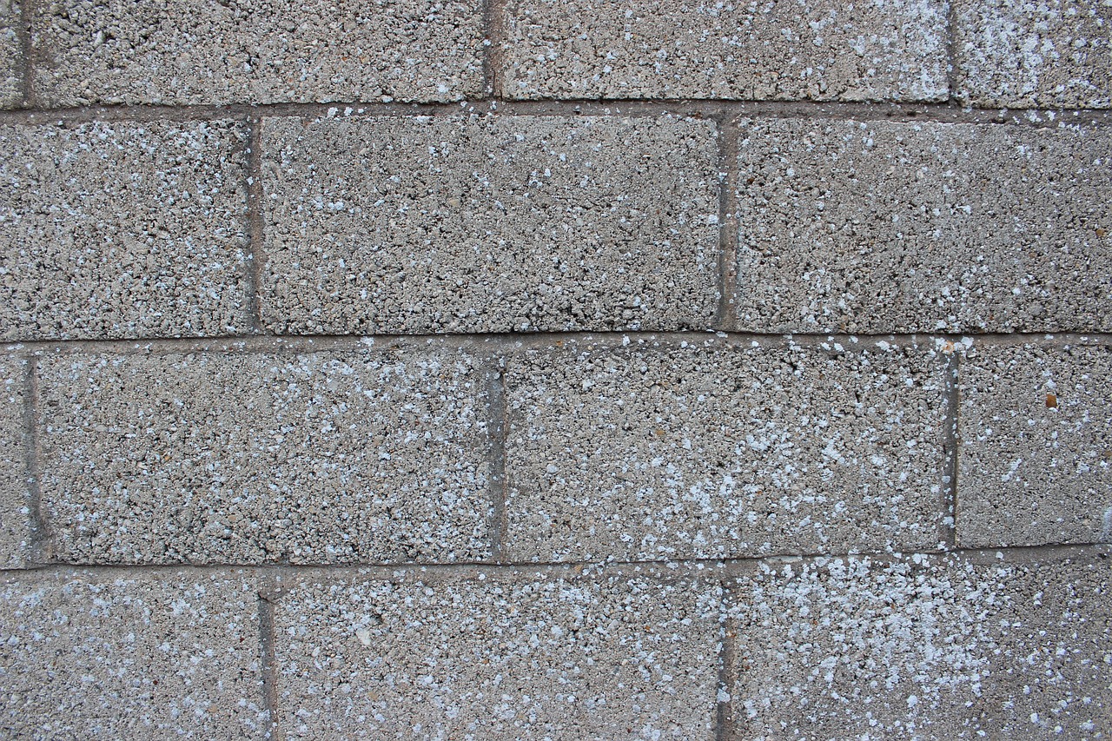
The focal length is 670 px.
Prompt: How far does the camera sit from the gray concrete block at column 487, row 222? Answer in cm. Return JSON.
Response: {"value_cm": 58.3}

